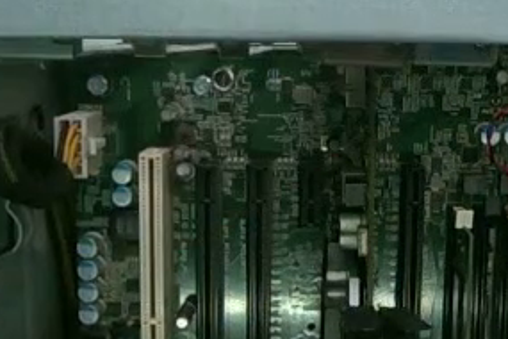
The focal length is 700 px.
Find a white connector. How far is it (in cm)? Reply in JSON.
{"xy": [90, 122], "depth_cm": 26.3}
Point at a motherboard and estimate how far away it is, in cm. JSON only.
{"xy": [507, 214], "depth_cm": 27.8}
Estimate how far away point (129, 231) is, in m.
0.28
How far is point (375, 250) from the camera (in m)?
0.28
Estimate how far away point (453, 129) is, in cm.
28.4
